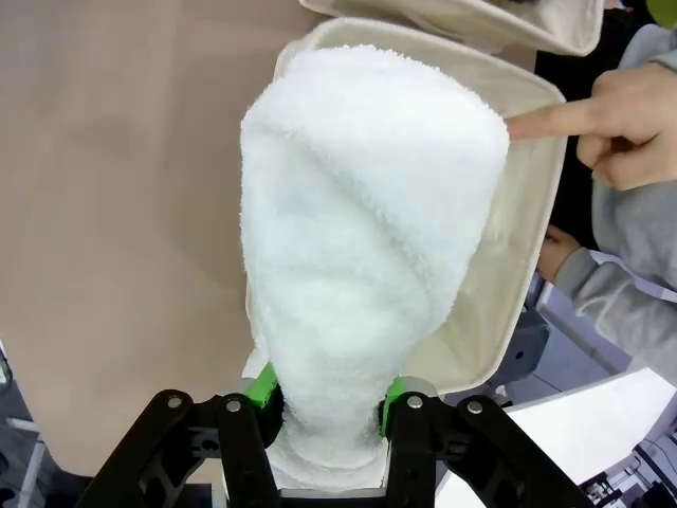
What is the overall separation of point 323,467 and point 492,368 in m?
0.265

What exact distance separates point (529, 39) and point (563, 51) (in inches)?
1.24

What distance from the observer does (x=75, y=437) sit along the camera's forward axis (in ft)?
1.285

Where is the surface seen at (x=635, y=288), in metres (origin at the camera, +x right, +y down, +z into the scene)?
(0.408, 0.037, 0.418)

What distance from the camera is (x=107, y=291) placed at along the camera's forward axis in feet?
1.096

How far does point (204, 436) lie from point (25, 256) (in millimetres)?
342

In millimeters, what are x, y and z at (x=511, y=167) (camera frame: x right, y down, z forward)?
(156, -86, 319)

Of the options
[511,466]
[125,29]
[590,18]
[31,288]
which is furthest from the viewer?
[31,288]

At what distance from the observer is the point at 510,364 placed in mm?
1343

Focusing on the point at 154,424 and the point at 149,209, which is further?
the point at 149,209

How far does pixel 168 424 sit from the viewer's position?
0.090 metres

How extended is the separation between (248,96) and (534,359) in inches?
58.39

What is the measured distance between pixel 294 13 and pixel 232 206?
184 millimetres

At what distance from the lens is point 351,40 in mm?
214

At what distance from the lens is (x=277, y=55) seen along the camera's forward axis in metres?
0.295

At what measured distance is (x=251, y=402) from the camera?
105 mm

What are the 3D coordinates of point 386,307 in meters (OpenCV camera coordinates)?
(0.012, 0.012, 0.098)

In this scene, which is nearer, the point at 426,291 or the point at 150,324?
the point at 426,291

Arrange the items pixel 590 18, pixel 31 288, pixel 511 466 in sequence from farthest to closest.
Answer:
pixel 31 288 → pixel 590 18 → pixel 511 466

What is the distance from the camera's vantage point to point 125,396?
1.266 feet

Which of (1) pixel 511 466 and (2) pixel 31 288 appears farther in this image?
(2) pixel 31 288

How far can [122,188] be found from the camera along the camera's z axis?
303mm

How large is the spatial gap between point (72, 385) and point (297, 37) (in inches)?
17.64
